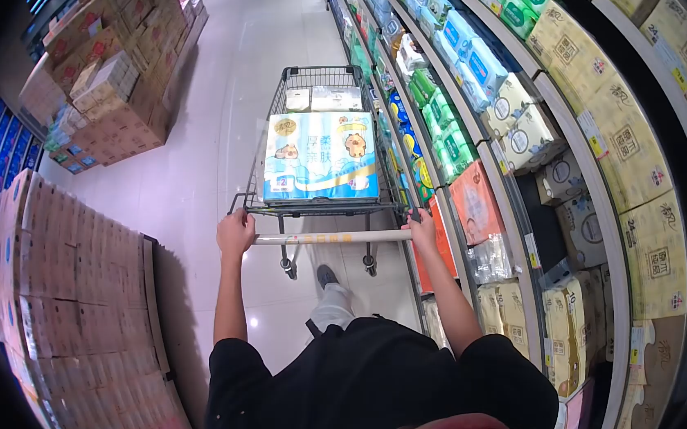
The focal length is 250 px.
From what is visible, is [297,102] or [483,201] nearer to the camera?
[483,201]

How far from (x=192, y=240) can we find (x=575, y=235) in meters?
1.893

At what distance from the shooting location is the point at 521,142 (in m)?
0.486

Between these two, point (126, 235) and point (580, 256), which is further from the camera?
point (126, 235)

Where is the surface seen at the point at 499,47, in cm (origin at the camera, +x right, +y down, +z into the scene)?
(45.5, -49.0, 51.4)

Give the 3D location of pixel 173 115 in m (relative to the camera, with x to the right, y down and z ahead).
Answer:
(-1.399, -0.776, 1.590)

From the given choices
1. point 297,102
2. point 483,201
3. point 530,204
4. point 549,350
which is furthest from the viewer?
point 297,102

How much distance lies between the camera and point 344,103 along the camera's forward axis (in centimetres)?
95.9

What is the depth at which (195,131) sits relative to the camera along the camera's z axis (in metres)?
1.628

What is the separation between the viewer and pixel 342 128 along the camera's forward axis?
0.798m

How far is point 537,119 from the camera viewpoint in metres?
0.415

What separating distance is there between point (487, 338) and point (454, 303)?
11.4 centimetres

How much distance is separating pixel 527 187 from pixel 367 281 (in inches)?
41.92

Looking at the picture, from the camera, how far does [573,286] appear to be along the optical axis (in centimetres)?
41.6

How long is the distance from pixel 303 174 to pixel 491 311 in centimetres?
77.0

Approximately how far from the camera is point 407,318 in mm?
1302

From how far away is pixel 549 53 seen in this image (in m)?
0.306

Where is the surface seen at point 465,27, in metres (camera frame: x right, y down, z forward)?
(0.363, -0.565, 0.539)

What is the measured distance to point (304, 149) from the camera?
776 millimetres

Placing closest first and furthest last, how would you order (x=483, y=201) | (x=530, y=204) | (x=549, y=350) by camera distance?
(x=549, y=350) → (x=530, y=204) → (x=483, y=201)

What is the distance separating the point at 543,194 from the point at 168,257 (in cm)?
196.7

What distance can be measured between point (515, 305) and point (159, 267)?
1.867 m

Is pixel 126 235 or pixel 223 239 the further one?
pixel 126 235
